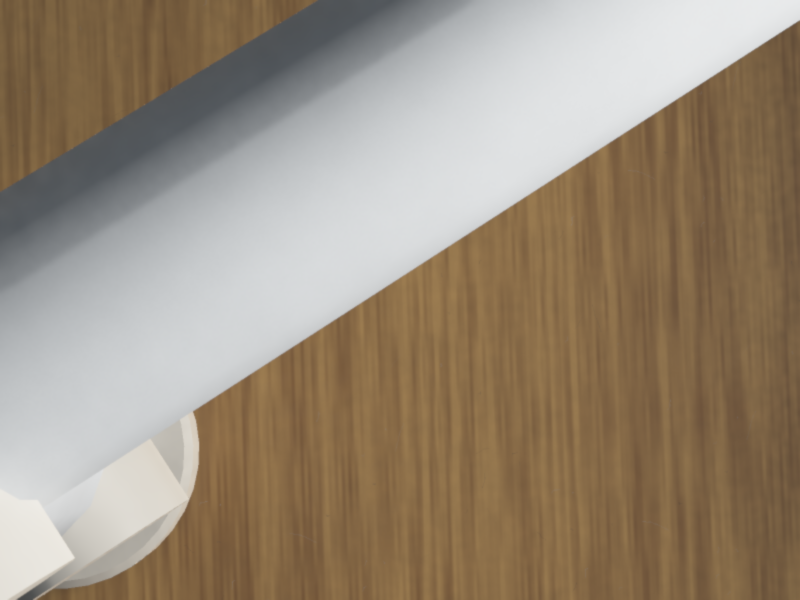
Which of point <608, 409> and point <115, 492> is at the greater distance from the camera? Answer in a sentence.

Point <608, 409> is further away.

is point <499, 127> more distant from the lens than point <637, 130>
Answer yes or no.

no

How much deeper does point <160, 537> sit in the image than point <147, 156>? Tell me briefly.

17.5 inches behind.

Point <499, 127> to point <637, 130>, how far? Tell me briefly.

Around 19.0 inches, point to point.

